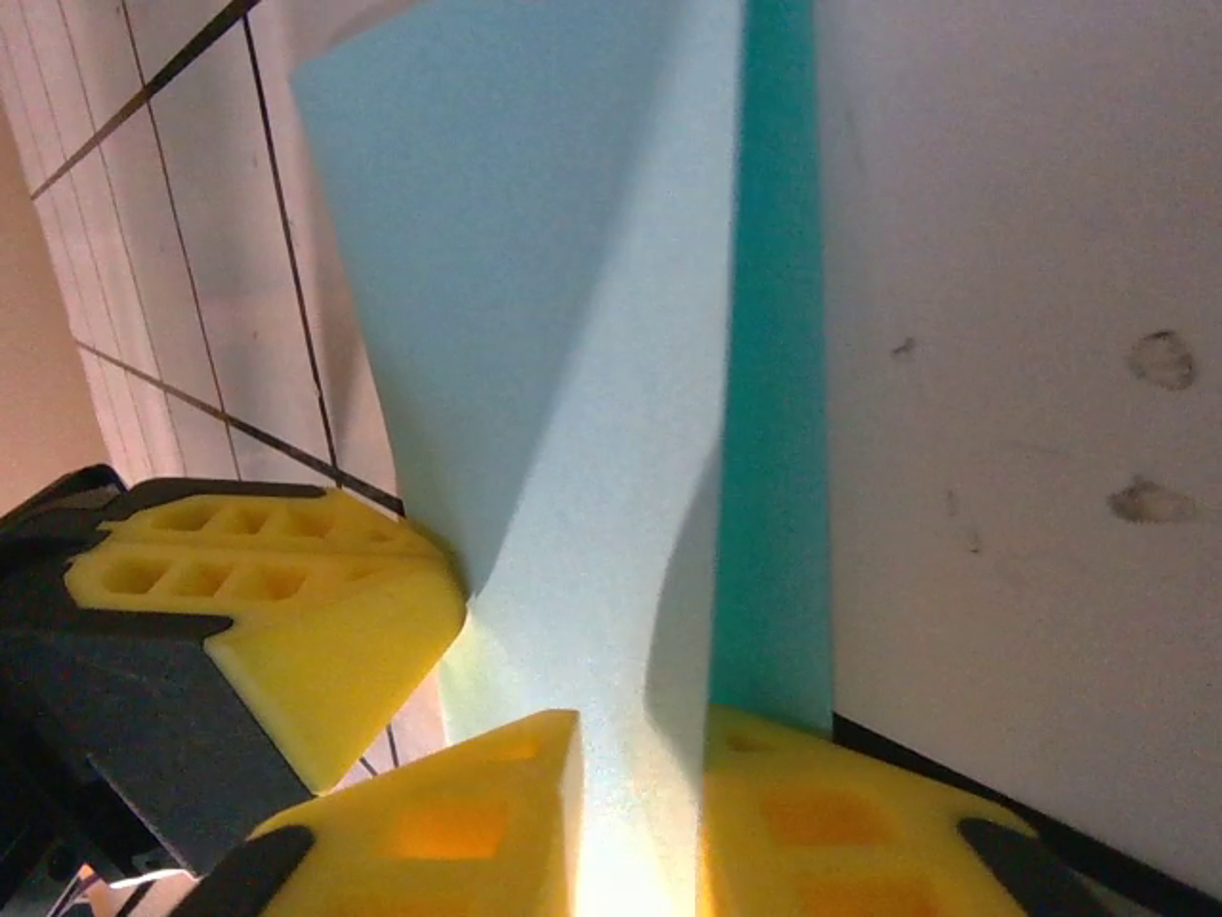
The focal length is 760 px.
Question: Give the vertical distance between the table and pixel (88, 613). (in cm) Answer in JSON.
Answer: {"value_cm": 5.6}

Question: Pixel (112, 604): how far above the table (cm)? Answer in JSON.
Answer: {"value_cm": 5.3}

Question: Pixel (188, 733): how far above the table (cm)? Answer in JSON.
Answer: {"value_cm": 4.9}

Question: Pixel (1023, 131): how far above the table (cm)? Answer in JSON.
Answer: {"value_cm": 0.0}

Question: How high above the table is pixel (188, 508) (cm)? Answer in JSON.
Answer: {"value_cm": 3.5}

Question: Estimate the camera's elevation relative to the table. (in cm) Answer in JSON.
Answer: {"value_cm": 5.9}

